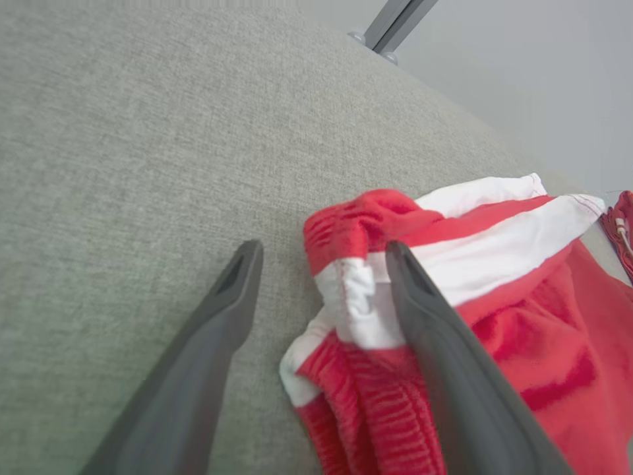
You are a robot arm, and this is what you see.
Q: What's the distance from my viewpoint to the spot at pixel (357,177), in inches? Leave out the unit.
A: 6.5
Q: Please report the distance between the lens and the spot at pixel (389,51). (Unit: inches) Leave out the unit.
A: 21.1
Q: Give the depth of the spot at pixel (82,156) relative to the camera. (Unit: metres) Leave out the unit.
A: 0.107
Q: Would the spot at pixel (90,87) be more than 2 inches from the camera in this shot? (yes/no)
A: Yes.
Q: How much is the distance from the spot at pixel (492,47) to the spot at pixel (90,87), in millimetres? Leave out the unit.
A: 609
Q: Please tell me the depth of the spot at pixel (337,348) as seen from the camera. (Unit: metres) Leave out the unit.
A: 0.104
